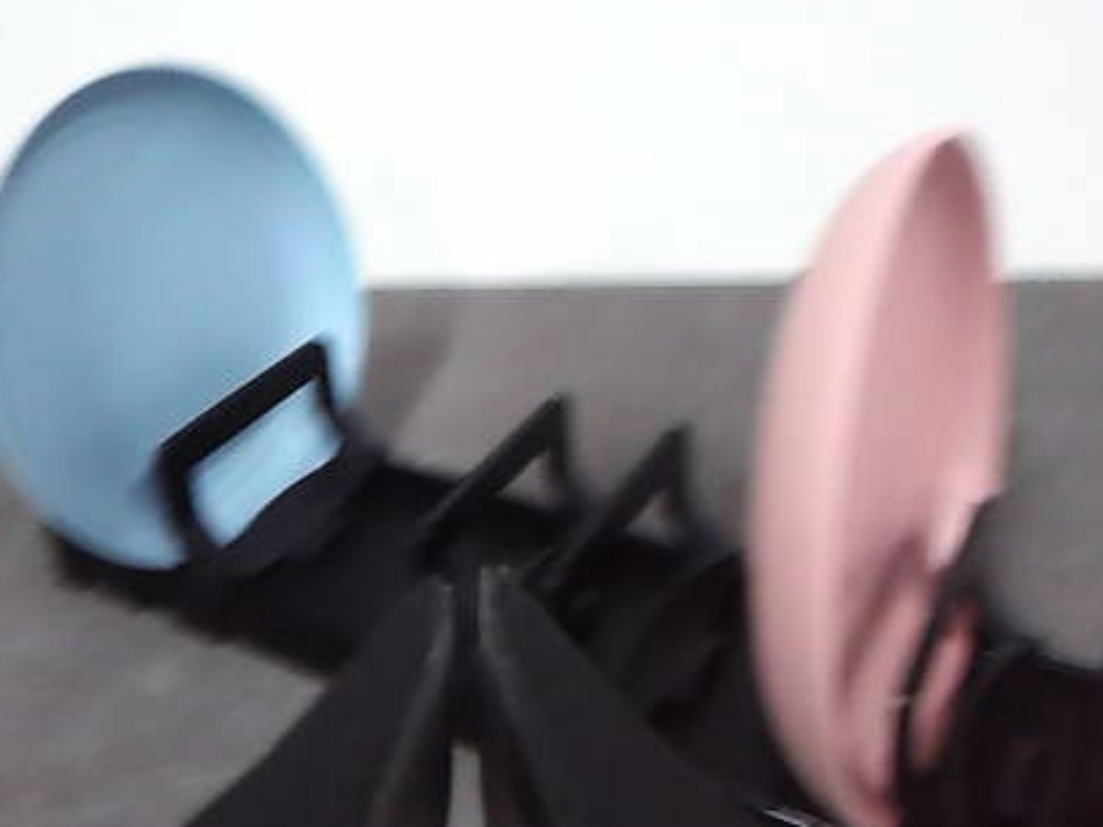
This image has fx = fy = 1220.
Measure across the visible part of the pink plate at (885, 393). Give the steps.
True span: about 17.8 cm
Opposite edges: (832, 810), (922, 138)
Span in the image = sqrt((922 - 832)^2 + (810 - 138)^2) = 678 px
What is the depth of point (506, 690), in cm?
9.9
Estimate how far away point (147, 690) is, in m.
0.458
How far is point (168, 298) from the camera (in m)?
0.516
